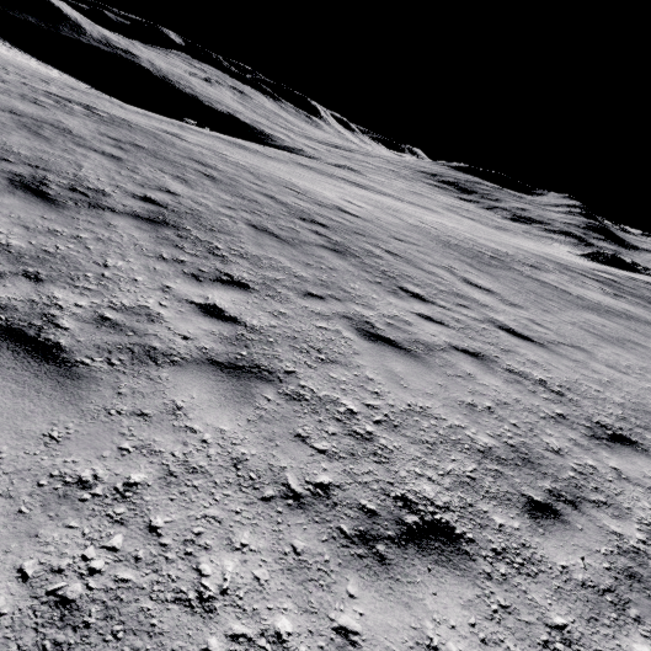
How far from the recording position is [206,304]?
491cm

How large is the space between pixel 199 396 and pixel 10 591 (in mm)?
1717

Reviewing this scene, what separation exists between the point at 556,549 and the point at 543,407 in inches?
104

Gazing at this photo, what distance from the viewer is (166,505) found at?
2473mm

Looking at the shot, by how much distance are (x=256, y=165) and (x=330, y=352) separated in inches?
585

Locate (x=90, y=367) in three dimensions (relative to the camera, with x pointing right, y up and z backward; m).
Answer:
(-1.95, -0.34, -3.28)

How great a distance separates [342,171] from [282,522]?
72743mm

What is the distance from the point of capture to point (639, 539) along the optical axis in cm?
370

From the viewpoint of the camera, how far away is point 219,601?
2.12 meters

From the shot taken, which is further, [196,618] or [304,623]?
[304,623]

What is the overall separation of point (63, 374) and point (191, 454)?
1.25 m

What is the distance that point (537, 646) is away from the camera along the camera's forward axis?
8.14 feet

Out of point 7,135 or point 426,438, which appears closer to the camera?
point 426,438

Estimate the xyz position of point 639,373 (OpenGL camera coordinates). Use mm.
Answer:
(6853, -1027, -8684)

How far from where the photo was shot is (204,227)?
7394mm

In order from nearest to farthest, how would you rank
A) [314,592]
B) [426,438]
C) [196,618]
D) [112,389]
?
[196,618] < [314,592] < [112,389] < [426,438]

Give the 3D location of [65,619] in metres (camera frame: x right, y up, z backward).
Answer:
(-1.18, -1.33, -1.84)

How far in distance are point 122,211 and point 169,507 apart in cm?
574

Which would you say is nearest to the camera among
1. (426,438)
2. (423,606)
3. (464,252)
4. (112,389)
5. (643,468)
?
(423,606)

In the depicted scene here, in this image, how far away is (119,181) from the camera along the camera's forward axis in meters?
7.93

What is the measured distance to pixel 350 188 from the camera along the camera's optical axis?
47.9 meters

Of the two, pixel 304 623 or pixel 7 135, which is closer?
pixel 304 623

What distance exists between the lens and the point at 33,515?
2.17 meters
